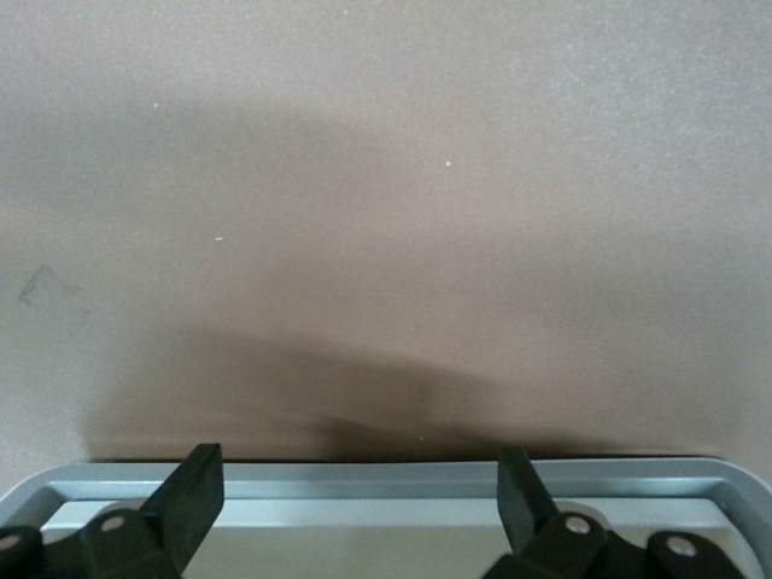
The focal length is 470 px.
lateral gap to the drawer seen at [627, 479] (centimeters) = 9.8 to the right
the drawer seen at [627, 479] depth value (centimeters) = 17.1
